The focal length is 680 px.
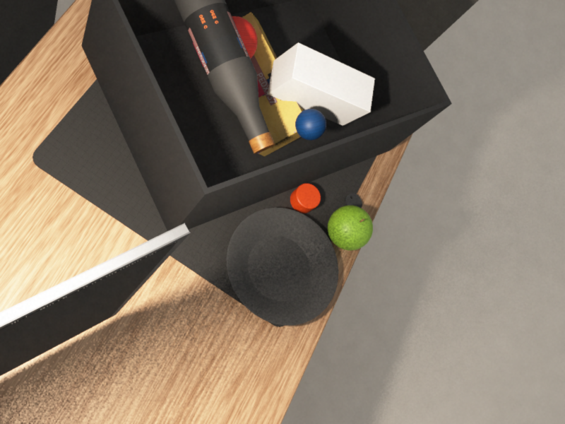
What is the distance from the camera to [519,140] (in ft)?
7.178

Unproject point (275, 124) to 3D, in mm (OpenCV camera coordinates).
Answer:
(-11, -125, 960)

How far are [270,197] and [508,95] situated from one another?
1.507 meters

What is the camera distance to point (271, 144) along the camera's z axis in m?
0.863

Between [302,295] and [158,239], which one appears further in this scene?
[302,295]

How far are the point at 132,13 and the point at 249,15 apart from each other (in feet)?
0.546

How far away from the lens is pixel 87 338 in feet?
2.726

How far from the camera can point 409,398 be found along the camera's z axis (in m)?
1.742

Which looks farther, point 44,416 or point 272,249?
point 272,249

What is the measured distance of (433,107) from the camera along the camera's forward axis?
937mm

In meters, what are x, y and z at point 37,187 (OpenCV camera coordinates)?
(-0.314, -0.031, 0.866)

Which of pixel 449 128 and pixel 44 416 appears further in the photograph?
pixel 449 128

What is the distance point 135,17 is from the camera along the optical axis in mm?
932

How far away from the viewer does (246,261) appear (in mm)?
937

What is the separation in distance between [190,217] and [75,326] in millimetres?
248

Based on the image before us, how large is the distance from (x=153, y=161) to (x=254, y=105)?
0.148 m

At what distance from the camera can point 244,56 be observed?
2.816ft
